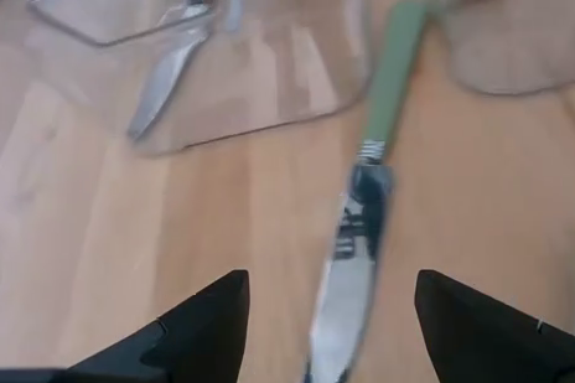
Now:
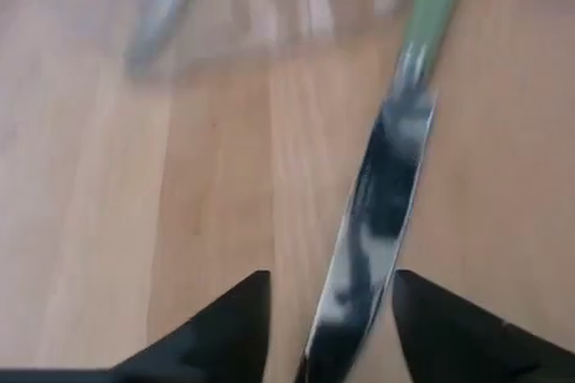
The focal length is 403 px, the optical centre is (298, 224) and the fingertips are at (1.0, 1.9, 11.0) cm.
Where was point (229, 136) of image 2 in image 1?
[216, 203]
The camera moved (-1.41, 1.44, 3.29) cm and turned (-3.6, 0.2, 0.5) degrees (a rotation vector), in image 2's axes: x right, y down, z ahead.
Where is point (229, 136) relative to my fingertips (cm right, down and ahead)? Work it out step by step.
In image 1: (216, 203)
Lens distortion: small
Corrected for the turn = (216, 203) rotated by (3.6, -0.2, -0.5) degrees = (214, 178)
Disparity in y = 178 - 136 = 42 px
Pixels from centre = 178 - 224 = -46 px
Depth = (focal length · move down - pixels from centre · move ahead) / disparity = (403 · 1.44 - (-46) · 3.29) / 42 = (580.32 - (-151.34)) / 42 = 731.66 / 42 = 17.4 cm
Right of the camera = (x - centre x) · depth / focal length = (229 - 298) · 17.4 / 403 = -3.0 cm
Down from the camera = (y - centre y) · depth / focal length = (136 - 224) · 17.4 / 403 = -3.8 cm
Offset = (right, down, depth) - fingertips = (-3.0, -3.8, 17.4) - (1.0, 1.9, 11.0) = (-4.0, -5.7, 6.4) cm
Is that point where the fingertips would close? no
